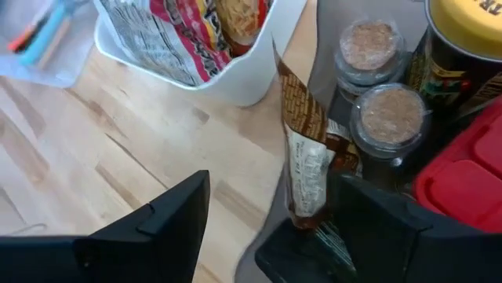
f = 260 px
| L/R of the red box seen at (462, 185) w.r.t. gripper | right |
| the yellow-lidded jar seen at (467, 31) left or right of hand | right |
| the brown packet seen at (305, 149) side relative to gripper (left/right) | right |
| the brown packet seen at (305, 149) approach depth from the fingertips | 14 mm |
